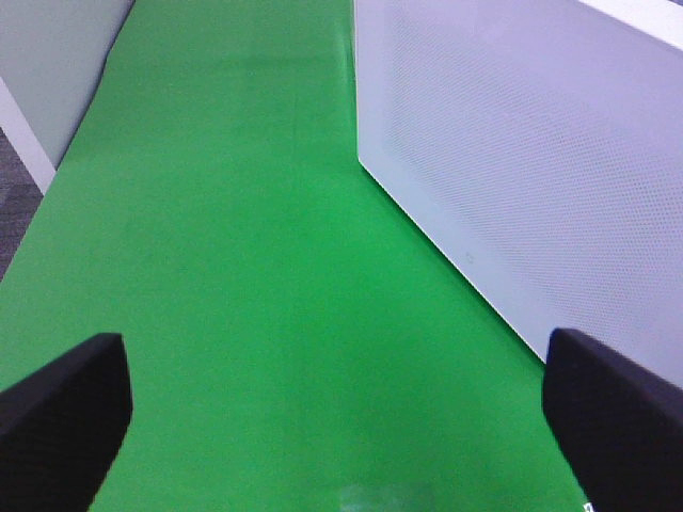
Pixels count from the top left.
The z-distance from the camera to the white microwave panel at 534,160 is 31.8 cm.
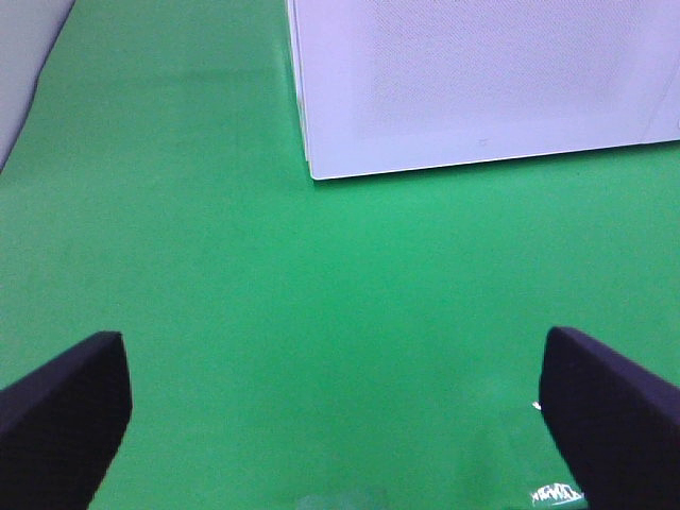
The z-distance from the camera to pixel 434,29 is 45.6 cm.
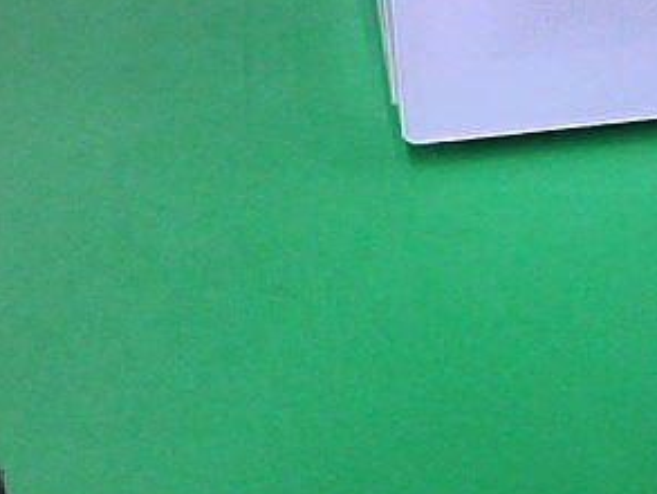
The z-distance from the camera to pixel 433,430 is 44.3 cm.
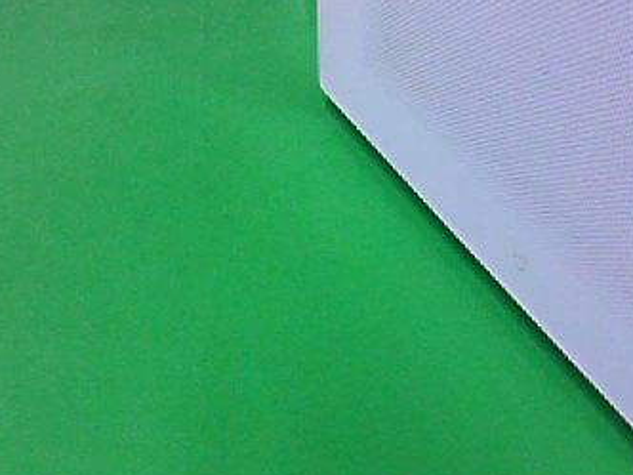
The z-distance from the camera to pixel 496,433 is 41.3 cm.
